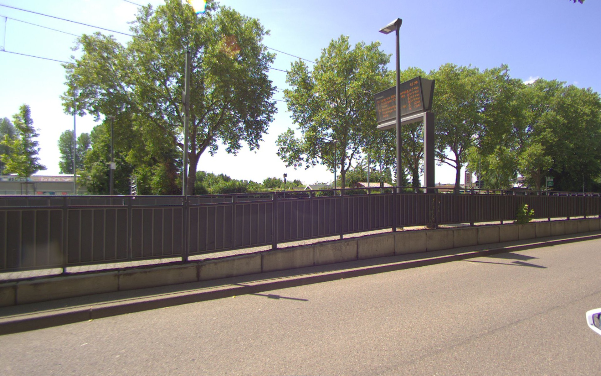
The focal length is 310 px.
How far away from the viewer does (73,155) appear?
84.9ft

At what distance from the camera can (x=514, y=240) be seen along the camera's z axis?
26.5 ft

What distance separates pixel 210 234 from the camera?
4.72 meters

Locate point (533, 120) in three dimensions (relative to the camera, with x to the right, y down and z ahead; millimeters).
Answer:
(40231, -11666, 53750)

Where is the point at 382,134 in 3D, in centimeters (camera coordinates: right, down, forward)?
(891, -594, 3448)

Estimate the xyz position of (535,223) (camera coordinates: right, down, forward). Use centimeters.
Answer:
(727, 101, 962)

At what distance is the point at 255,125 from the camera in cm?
2723

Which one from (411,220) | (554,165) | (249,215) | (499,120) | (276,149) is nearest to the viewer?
(249,215)

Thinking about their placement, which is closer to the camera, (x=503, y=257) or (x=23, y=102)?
(x=503, y=257)

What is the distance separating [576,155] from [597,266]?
63741 mm

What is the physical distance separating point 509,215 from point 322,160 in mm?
27886

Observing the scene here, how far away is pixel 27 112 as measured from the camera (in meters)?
25.5

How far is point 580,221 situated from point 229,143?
28.1m

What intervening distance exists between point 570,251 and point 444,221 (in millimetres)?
2989

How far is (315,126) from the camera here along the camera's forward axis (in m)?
33.0

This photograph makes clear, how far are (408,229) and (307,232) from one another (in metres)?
2.49

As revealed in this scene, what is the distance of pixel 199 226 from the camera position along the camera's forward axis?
4.65m

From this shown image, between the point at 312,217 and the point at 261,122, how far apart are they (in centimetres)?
2356

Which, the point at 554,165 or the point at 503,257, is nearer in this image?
the point at 503,257

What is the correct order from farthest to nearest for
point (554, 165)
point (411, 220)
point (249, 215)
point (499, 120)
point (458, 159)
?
point (554, 165) > point (458, 159) > point (499, 120) > point (411, 220) > point (249, 215)

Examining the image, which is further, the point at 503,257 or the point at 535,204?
the point at 535,204

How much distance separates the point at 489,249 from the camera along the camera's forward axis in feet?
24.1

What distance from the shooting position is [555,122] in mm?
52269
